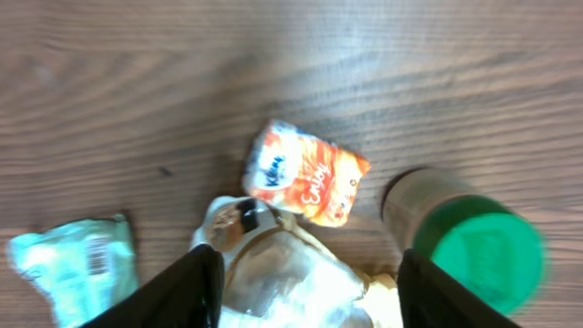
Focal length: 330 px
how much distance between gripper fingers and the pale green packet located at [74, 259]
A: 20.2 cm B: 10.3 cm
Answer: A
